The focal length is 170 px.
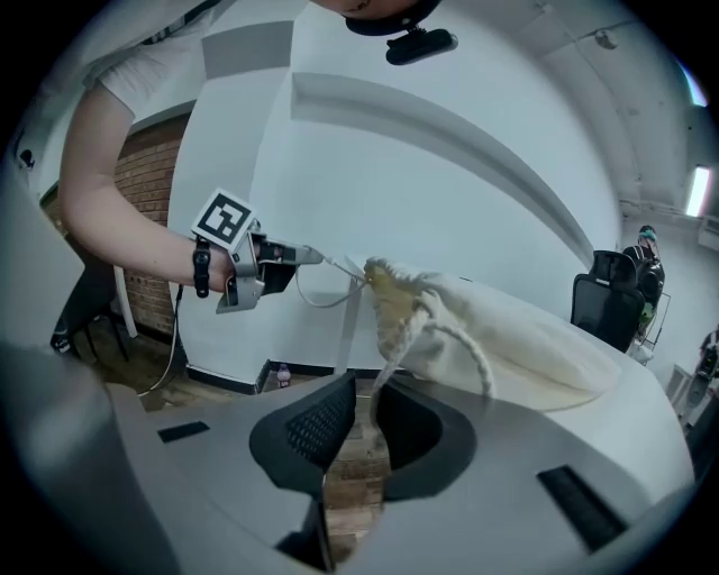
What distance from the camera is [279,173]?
0.63 metres

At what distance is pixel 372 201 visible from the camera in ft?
2.43

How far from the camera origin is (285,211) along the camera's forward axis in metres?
0.70

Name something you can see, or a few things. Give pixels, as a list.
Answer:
- black chair (612, 307)

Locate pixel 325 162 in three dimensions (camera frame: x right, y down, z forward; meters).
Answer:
(-0.170, -0.568, 0.653)

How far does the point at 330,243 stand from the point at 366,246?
0.565 ft

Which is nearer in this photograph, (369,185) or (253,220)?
(253,220)

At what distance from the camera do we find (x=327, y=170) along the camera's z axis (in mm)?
667

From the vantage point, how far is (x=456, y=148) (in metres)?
0.70

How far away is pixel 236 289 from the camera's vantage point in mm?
213

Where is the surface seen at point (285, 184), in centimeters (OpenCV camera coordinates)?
(-34.8, -46.8, 65.9)

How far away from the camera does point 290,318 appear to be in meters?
0.88

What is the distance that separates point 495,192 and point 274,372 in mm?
1791

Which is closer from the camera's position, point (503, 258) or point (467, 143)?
point (467, 143)

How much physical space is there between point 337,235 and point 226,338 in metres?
0.78

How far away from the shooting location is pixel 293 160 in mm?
628

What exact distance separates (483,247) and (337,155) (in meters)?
0.96

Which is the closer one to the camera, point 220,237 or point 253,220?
point 220,237
